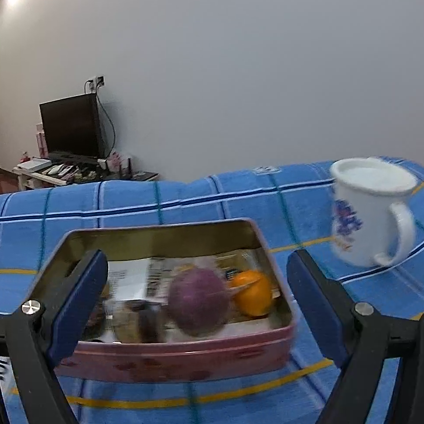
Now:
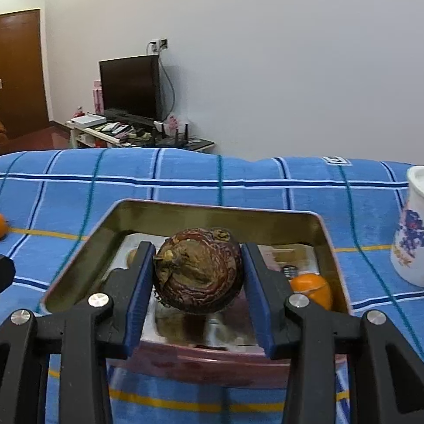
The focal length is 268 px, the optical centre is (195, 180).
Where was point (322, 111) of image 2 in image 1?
[258, 128]
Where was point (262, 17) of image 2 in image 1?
[192, 45]
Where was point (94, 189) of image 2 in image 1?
[45, 226]
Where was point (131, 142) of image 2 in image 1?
[77, 182]
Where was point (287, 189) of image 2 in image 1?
[221, 203]
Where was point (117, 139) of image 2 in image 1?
[64, 181]
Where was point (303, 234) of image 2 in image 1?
[242, 240]
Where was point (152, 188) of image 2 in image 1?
[98, 218]
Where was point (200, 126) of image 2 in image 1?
[143, 159]
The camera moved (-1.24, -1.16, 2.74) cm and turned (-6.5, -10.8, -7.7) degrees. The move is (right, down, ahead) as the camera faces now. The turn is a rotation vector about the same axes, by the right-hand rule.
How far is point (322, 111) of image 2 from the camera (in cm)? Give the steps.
Match in image 1: (258, 128)
Lens distortion: too large to triangulate
Depth ≈ 112.4 cm
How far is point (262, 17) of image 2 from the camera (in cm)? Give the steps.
Match in image 1: (192, 45)
Lens distortion: too large to triangulate
Depth ≈ 115.6 cm
